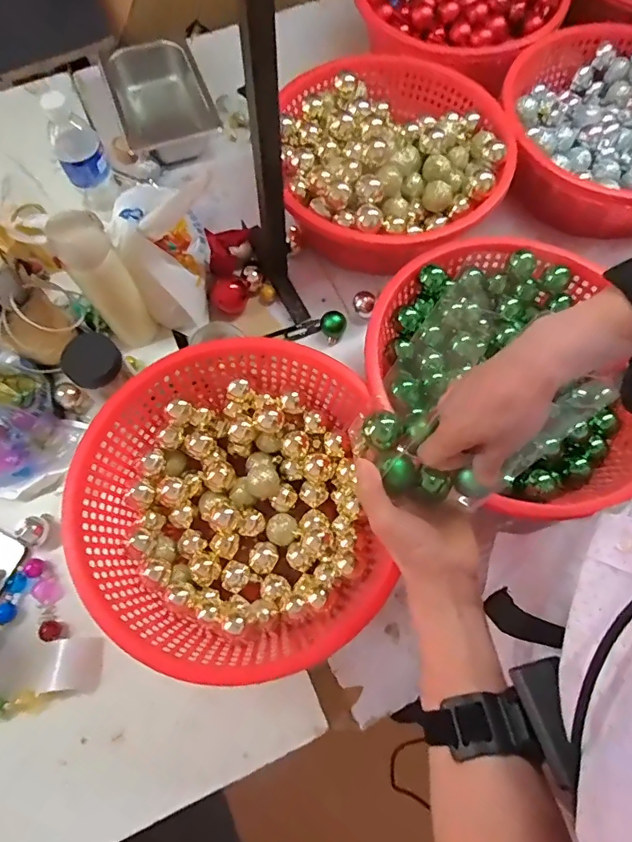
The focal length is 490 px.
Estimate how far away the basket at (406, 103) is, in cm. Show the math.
Edges: (284, 164), (515, 164)
True span ≈ 35.7 cm
Span in the image = 515 - 284 = 231 px
Depth = focal length × true span / span in the image = 490 × 35.7 / 231 = 75.7 cm
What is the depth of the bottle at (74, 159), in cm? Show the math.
Edges: (48, 90), (108, 212)
True span ≈ 19.6 cm
Span in the image = √((108 - 48)² + (212 - 90)²) = 136 px
Depth = focal length × true span / span in the image = 490 × 19.6 / 136 = 70.6 cm
